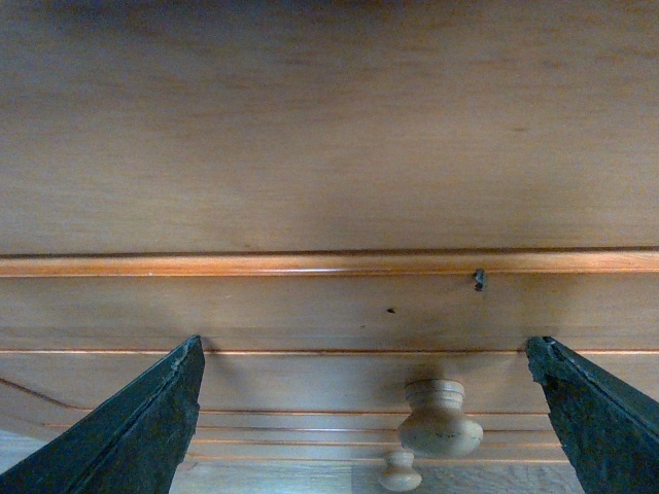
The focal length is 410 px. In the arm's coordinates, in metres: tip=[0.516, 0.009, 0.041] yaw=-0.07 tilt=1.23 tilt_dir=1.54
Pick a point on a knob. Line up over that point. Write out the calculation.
Knob: pixel (441, 427)
Going straight down, the gripper lands at: (362, 343)
Error right in the picture ~ 0.021 m
Error up in the picture ~ -0.012 m
Picture right, in the arm's axes = (cos(yaw), sin(yaw)) = (cos(-0.07), sin(-0.07)) = (0.998, -0.070)
Picture up, in the arm's axes = (-sin(yaw), cos(yaw)) = (0.070, 0.998)
Move = error right * picture right + error up * picture up = 0.021 * (0.998, -0.070) + (-0.012) * (0.070, 0.998) = (0.020, -0.013) m
New position = tip + move = (0.516, 0.009) + (0.020, -0.013) = (0.536, -0.004) m
Length of the move = sqrt(0.020**2 + (-0.013)**2) = 0.024 m
Already lined up (within 0.02 m)? 0.024 >= 0.02, so no
